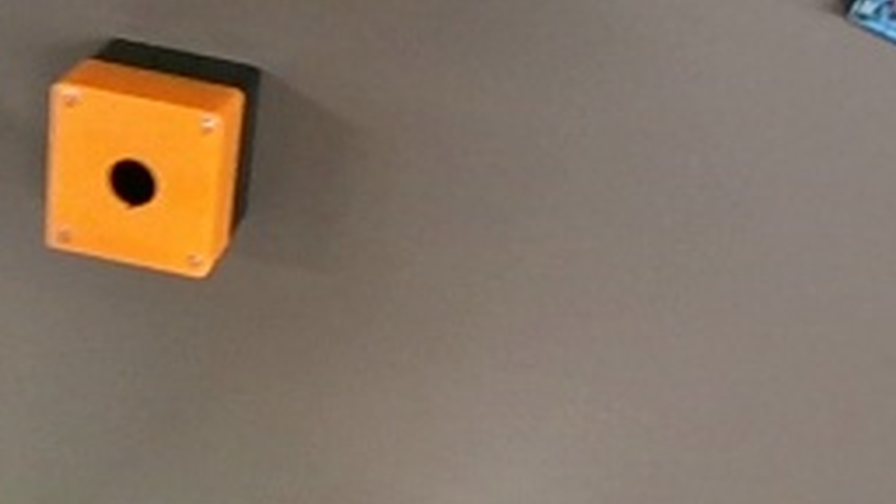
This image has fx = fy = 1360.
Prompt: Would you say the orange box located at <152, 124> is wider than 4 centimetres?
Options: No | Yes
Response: Yes

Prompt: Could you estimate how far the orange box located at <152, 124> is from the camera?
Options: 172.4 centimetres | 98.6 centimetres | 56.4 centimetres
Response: 56.4 centimetres

